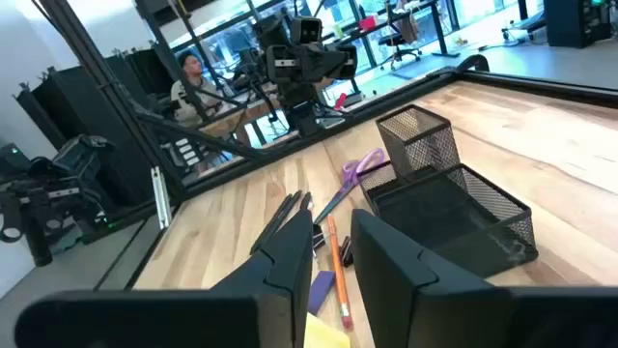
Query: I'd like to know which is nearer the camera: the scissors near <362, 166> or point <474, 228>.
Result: Point <474, 228>
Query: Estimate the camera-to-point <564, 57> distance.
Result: 279.7 centimeters
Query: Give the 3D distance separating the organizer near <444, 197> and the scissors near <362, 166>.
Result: 20.2 centimeters
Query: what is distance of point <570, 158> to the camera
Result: 34.7 centimeters
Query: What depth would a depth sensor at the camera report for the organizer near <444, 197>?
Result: 34.3 centimeters
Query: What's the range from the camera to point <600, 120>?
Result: 38.3 centimeters
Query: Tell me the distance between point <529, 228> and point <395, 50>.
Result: 375.8 centimeters
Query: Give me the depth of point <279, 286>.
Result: 5.8 centimeters
